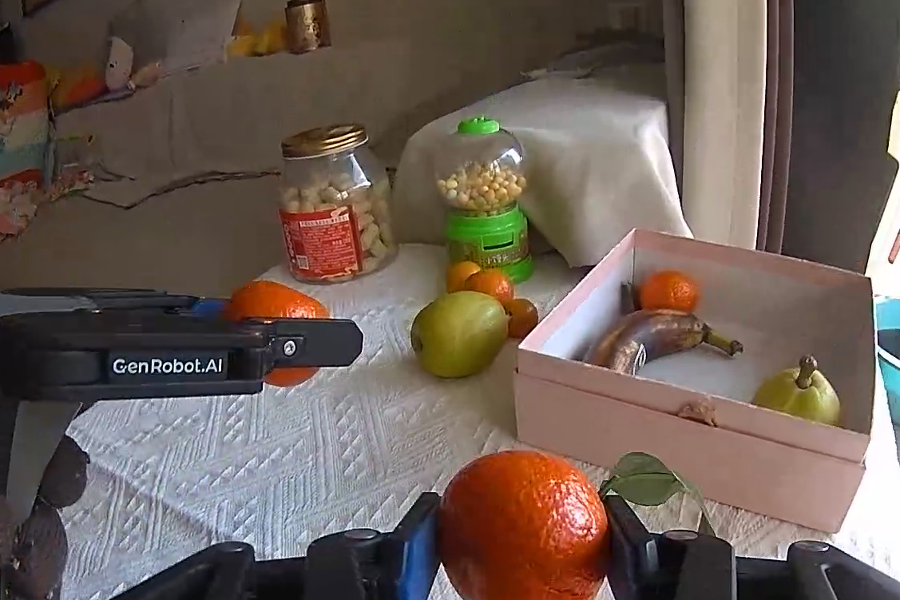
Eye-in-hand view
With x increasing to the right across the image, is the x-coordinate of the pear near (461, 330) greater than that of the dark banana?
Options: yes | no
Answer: no
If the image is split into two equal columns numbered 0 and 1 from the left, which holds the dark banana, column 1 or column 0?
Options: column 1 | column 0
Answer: column 1
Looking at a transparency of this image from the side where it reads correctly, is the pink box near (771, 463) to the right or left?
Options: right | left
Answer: right
